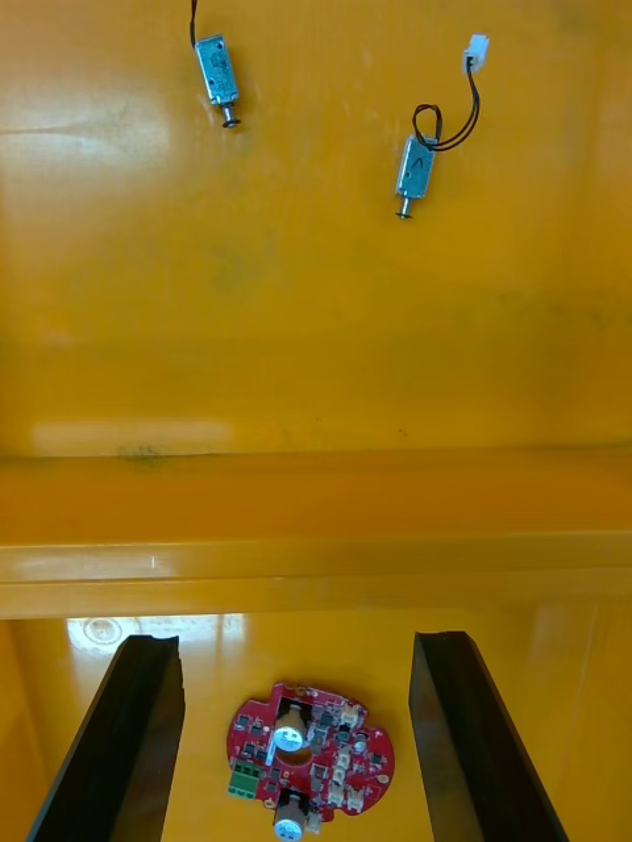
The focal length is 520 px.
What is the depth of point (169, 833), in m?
0.31
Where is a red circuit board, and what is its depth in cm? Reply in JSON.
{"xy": [371, 765], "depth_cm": 27.4}
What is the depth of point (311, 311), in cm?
21.5
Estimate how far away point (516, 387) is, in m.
0.23
